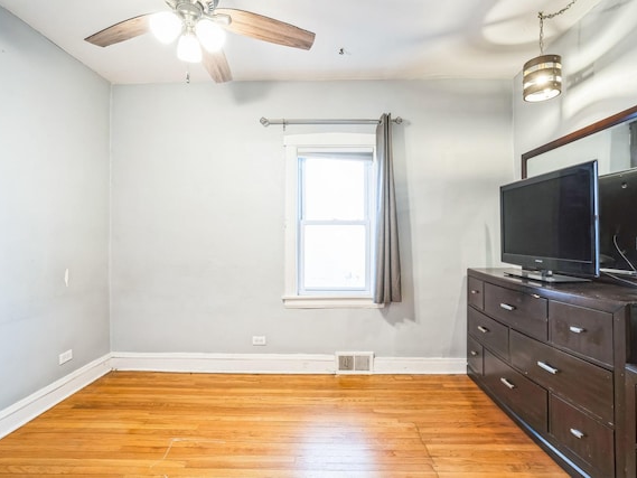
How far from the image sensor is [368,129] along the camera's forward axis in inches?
112

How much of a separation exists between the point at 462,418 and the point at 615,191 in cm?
173

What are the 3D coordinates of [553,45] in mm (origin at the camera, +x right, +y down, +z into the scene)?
(1796, -1480, 2327)

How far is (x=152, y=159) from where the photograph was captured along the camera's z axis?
112 inches

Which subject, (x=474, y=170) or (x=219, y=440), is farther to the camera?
(x=474, y=170)

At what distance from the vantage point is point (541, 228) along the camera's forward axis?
79.7 inches

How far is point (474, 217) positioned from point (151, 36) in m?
3.05

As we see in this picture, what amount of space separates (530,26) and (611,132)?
0.95 meters

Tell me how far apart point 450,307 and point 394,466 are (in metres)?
1.54

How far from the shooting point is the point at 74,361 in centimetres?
246

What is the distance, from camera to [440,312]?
2.84m

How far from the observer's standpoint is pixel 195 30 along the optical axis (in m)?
1.56

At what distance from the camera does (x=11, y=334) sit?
77.7 inches

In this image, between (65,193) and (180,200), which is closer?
(65,193)

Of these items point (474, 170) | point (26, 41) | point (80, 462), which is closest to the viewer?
point (80, 462)

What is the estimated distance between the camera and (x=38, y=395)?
2.14 metres

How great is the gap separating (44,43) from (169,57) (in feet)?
2.75

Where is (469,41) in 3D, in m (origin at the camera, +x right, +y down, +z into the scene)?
(1.14, -1.49, 2.30)

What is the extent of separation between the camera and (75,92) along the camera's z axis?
8.11 ft

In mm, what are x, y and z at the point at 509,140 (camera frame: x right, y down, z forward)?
(1779, -916, 2826)

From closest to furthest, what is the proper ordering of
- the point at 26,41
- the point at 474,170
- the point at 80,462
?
the point at 80,462 < the point at 26,41 < the point at 474,170

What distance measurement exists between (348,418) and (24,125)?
9.89ft

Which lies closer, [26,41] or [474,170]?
[26,41]
